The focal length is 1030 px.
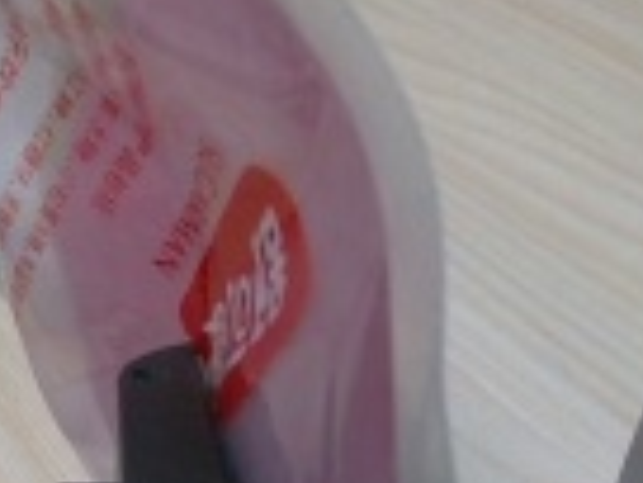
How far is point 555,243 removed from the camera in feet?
1.174

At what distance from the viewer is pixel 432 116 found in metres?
0.405

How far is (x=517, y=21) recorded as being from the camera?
44.4 centimetres

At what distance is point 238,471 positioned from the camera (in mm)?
87

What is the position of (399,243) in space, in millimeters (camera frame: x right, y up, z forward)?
(5, 0, 73)

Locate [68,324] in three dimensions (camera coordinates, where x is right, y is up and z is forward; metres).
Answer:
(-0.035, -0.011, 0.140)

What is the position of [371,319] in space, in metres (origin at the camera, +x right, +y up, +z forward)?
(0.003, -0.006, 0.074)

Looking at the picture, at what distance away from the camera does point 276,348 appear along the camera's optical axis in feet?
0.280

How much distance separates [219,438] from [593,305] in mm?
266

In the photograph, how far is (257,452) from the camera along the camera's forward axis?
8.5cm

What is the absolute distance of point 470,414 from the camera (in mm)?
311

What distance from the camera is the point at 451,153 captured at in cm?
39.1

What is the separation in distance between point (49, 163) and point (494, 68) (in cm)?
30.8

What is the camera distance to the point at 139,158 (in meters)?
0.112
